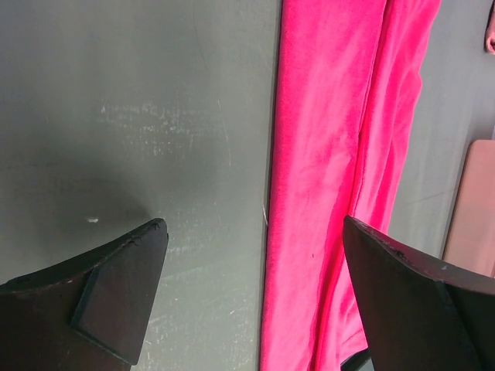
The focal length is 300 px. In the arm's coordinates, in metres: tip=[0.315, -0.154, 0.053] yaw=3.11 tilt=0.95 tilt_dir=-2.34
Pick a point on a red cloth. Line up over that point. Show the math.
Red cloth: at (353, 54)
Where the gripper would land: (207, 207)
Offset right in the image ≈ 0.126 m
Offset up in the image ≈ 0.097 m
Image right, in the arm's axes = (cos(yaw), sin(yaw)) = (cos(3.11), sin(3.11)) = (-1.000, 0.032)
Image up, in the arm's axes = (-sin(yaw), cos(yaw)) = (-0.032, -1.000)
Move = offset right × image right + offset up × image up = 0.126 × (-1.000, 0.032) + 0.097 × (-0.032, -1.000) = (-0.129, -0.093) m
Target = tip + move = (0.315, -0.154) + (-0.129, -0.093) = (0.186, -0.247) m
Distance to move = √((-0.129)² + (-0.093)²) = 0.159 m
Lined up to begin with (within 0.02 m)? 0.159 ≥ 0.02, so no
